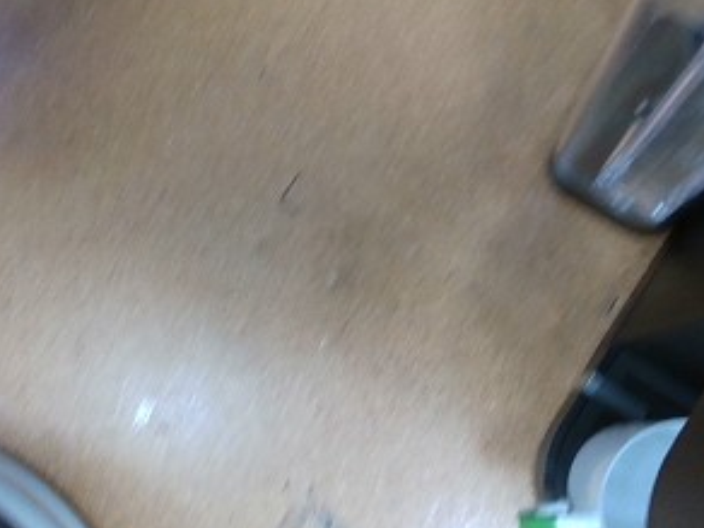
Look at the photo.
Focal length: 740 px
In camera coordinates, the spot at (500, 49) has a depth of 17.4 in.
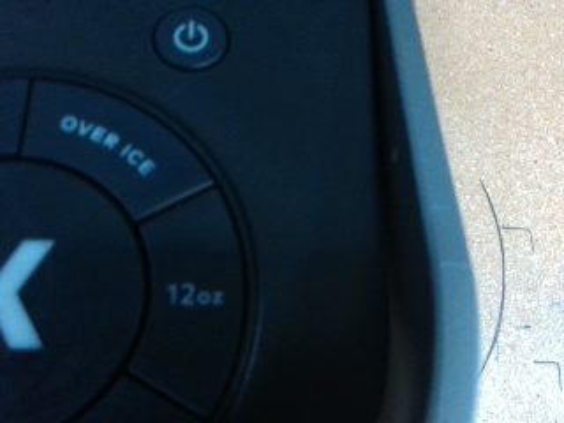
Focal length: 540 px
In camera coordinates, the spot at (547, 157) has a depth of 17.0 in.
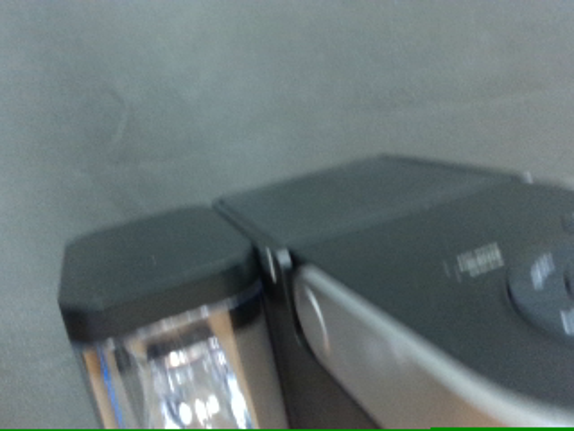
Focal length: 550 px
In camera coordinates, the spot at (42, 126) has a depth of 15.2 in.
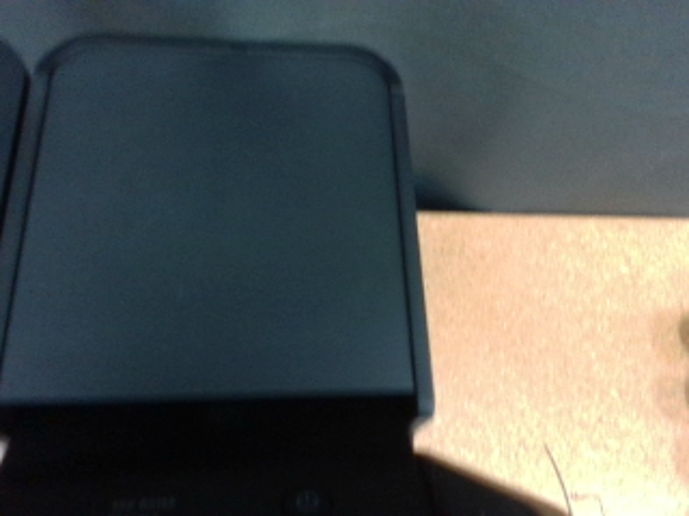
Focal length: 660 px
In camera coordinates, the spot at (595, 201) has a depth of 21.2 in.
